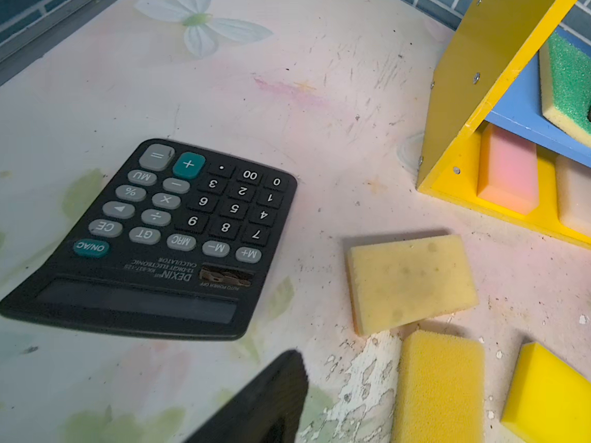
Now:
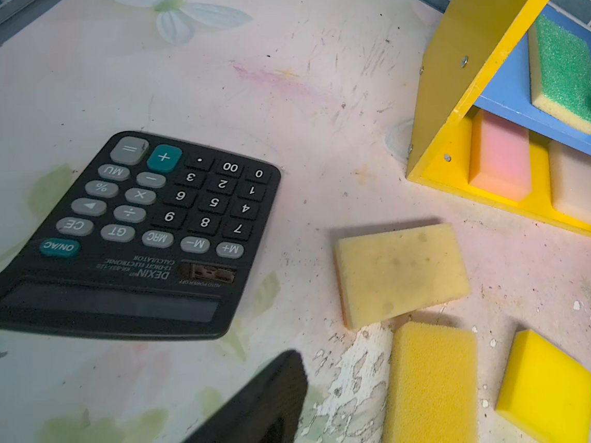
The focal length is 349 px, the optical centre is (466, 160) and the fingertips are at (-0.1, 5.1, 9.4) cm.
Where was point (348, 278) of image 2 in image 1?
[360, 286]
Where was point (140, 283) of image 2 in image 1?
[164, 283]
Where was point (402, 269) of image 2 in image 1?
[411, 278]
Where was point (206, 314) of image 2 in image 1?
[225, 316]
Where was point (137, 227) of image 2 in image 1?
[162, 230]
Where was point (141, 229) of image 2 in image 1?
[166, 232]
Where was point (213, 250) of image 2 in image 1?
[232, 254]
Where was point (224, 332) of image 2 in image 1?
[241, 334]
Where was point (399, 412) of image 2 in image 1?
[406, 419]
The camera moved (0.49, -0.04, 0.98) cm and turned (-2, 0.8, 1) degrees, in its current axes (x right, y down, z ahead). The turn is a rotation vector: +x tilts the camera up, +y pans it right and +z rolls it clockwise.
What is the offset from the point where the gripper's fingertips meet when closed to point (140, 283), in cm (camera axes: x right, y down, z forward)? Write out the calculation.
Match in image 1: (164, 283)
Lens distortion: small
With the camera's turn undone = (164, 283) rotated by (2, -0.8, -1) degrees = (161, 276)
Shift in x = 161 − 140 = 21 px
Pixels from centre = 161 − 466 = -305 px
Depth = (focal length × move right − pixels from centre × move ahead) / shift = (349 × 0.49 − (-305) × 0.98) / 21 = (171.01 − (-298.9)) / 21 = 469.91 / 21 = 22.4 cm
Right of the camera ≈ -20.9 cm
Down from the camera ≈ 7.2 cm
From the fingertips = (right, down, depth) − fingertips = (-20.9, 7.2, 22.4) − (-0.1, 5.1, 9.4) = (-20.8, 2.1, 13.0) cm
Would closing now pinch that exact spot? no
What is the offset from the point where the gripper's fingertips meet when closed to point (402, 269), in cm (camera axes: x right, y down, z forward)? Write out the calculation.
Match in image 1: (411, 278)
Lens distortion: small
With the camera's turn undone = (411, 278) rotated by (2, -0.8, -1) degrees = (409, 266)
Shift in x = 409 − 402 = 7 px, too small to triangulate
Estimated depth ≈ 31.4 cm
Right of the camera ≈ -5.8 cm
Down from the camera ≈ 9.0 cm
From the fingertips = (right, down, depth) − fingertips = (-5.8, 9.0, 31.4) − (-0.1, 5.1, 9.4) = (-5.7, 3.9, 22.0) cm
Would closing now pinch that exact spot? no
